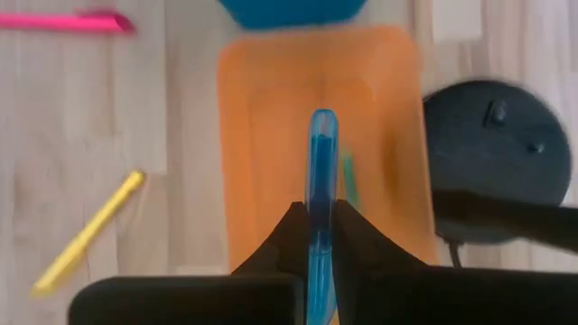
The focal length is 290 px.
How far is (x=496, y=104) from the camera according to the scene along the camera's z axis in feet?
0.699

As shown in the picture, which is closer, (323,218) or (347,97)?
(323,218)

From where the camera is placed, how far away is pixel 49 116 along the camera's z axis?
0.257m

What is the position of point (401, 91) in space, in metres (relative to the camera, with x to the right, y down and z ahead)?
(0.083, -0.053, 0.211)

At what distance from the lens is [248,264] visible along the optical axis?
2.45 inches

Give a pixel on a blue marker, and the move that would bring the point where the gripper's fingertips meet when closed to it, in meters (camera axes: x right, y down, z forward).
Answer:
[322,171], offset (0.002, -0.016, -0.007)

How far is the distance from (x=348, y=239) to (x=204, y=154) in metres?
0.200

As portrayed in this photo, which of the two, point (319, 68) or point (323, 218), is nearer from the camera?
point (323, 218)

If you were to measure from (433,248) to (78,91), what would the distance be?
0.310 metres

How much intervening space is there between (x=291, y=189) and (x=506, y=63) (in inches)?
8.36

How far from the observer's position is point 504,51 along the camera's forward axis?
247 millimetres

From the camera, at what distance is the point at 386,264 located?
0.062 metres

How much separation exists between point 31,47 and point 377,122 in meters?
0.315

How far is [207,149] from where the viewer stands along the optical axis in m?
0.252

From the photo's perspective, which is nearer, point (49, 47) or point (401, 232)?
point (401, 232)

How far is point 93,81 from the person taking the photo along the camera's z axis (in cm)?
25.7

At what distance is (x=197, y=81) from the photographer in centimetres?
25.5

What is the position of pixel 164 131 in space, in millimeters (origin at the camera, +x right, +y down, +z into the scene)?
(-106, -30, 254)
